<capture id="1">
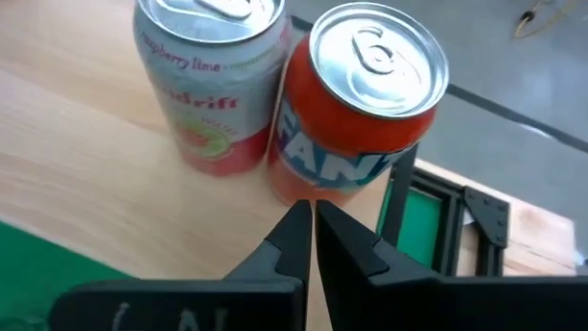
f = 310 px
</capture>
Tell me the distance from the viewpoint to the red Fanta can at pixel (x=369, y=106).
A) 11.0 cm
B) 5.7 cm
A
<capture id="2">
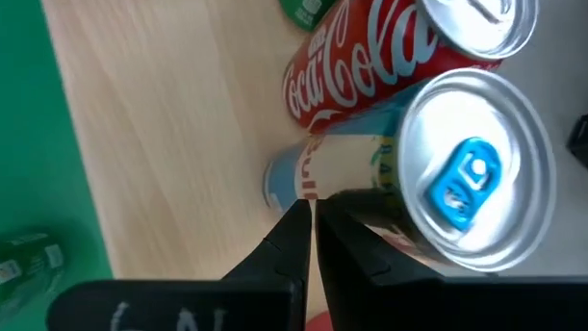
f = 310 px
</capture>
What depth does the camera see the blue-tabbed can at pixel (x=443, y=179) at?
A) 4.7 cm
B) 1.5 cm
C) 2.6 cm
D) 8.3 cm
D
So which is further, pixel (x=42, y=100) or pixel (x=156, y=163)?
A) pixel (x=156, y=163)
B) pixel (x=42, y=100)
B
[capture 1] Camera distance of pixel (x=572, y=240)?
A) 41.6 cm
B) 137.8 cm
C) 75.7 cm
A
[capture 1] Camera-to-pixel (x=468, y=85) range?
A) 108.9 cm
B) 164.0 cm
B
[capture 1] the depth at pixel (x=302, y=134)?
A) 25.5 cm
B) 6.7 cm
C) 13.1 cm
C
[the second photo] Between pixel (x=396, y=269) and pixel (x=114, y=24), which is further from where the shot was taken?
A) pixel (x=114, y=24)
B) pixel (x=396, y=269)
A
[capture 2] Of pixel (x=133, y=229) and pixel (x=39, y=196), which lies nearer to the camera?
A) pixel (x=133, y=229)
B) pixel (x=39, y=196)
A
